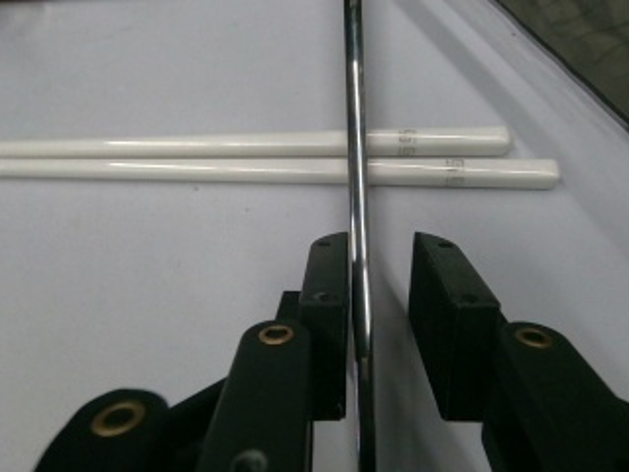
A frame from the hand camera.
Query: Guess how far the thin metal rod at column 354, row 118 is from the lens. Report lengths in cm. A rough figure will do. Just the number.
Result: 13
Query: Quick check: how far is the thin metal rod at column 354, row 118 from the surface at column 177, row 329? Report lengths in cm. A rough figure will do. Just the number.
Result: 8
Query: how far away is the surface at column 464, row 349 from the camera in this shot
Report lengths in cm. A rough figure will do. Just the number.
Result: 7
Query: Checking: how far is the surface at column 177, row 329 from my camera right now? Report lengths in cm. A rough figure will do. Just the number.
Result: 12
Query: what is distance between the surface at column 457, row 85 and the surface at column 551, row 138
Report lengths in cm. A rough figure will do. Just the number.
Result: 4
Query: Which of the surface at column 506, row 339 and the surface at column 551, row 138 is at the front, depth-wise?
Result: surface at column 506, row 339
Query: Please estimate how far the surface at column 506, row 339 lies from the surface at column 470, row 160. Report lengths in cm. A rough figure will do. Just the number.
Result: 8
